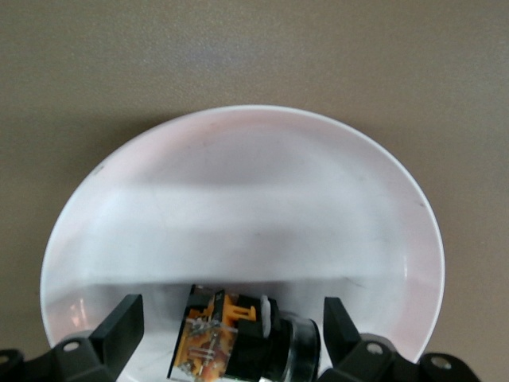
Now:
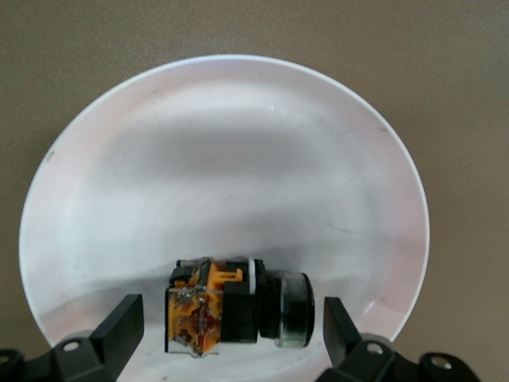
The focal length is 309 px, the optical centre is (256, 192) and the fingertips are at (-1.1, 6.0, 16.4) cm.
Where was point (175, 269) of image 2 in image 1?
[191, 295]
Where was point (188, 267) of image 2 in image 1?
[204, 296]
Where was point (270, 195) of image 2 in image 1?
[296, 239]
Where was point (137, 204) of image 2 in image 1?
[165, 224]
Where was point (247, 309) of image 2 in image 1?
[257, 350]
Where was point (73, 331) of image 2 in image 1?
[74, 330]
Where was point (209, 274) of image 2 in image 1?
[223, 307]
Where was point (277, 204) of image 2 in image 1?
[300, 248]
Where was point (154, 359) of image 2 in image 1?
[147, 375]
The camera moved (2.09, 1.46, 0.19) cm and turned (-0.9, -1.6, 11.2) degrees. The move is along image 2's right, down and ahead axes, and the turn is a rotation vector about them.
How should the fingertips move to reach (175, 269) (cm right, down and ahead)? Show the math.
Same point in image 1: (191, 295)
Lens distortion: small
With the camera's turn undone = (191, 295) rotated by (0.9, 1.6, -11.2) degrees = (221, 299)
Disparity in x = 221 - 175 = 46 px
Pixels from centre = 221 - 256 = -35 px
Depth = (focal length × move right - pixels from centre × move ahead) / disparity = (309 × 2.09 - (-35) × 0.19) / 46 = (645.81 - (-6.65)) / 46 = 652.46 / 46 = 14.2 cm
Right of the camera = (x - centre x) × depth / focal length = (175 - 256) × 14.2 / 309 = -3.7 cm
Down from the camera = (y - centre y) × depth / focal length = (269 - 192) × 14.2 / 309 = 3.5 cm
Offset = (right, down, depth) - fingertips = (-3.7, 3.5, 14.2) - (-1.1, 6.0, 16.4) = (-2.6, -2.5, -2.2) cm
Between the fingers? no
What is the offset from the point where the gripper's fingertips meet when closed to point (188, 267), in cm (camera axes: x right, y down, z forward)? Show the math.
Same point in image 1: (204, 296)
Lens distortion: small
With the camera's turn undone = (204, 296) rotated by (0.9, 1.6, -11.2) degrees = (234, 298)
Disparity in x = 234 - 188 = 46 px
Pixels from centre = 234 - 256 = -22 px
Depth = (focal length × move right - pixels from centre × move ahead) / disparity = (309 × 2.09 - (-22) × 0.19) / 46 = (645.81 - (-4.18)) / 46 = 649.99 / 46 = 14.1 cm
Right of the camera = (x - centre x) × depth / focal length = (188 - 256) × 14.1 / 309 = -3.1 cm
Down from the camera = (y - centre y) × depth / focal length = (267 - 192) × 14.1 / 309 = 3.4 cm
Offset = (right, down, depth) - fingertips = (-3.1, 3.4, 14.1) - (-1.1, 6.0, 16.4) = (-2.0, -2.6, -2.3) cm
Between the fingers? no
